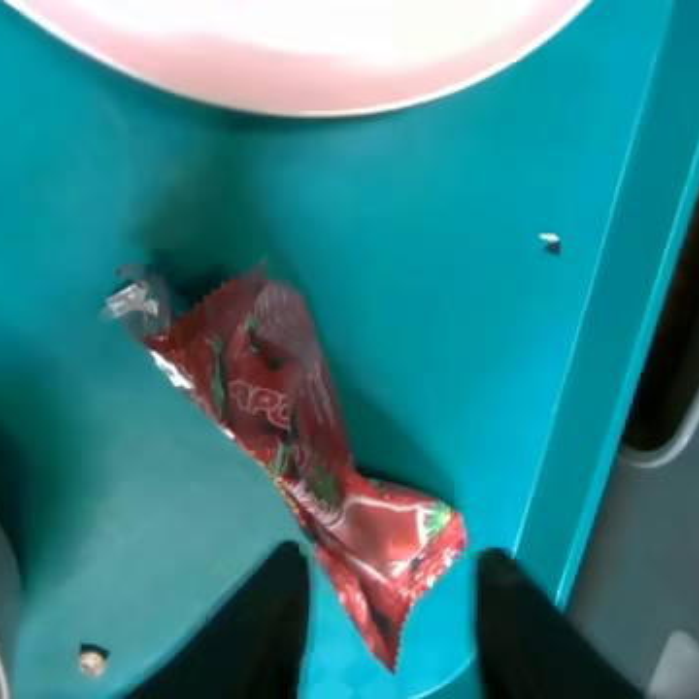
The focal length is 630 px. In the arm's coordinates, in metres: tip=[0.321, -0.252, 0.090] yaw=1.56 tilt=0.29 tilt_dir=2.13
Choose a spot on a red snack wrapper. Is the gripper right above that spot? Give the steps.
Red snack wrapper: at (296, 437)
Spot straight below the gripper: (323, 404)
Error right in the image ~ -0.008 m
Error up in the image ~ 0.002 m
Image right, in the arm's axes = (cos(yaw), sin(yaw)) = (cos(1.56), sin(1.56)) = (0.011, 1.000)
Image up, in the arm's axes = (-sin(yaw), cos(yaw)) = (-1.000, 0.011)
Move = error right * image right + error up * image up = -0.008 * (0.011, 1.000) + 0.002 * (-1.000, 0.011) = (-0.002, -0.008) m
Target = tip + move = (0.321, -0.252) + (-0.002, -0.008) = (0.319, -0.260) m
Length of the move = sqrt((-0.002)**2 + (-0.008)**2) = 0.008 m
Lined up (within 0.02 m)? 0.008 < 0.02, so yes
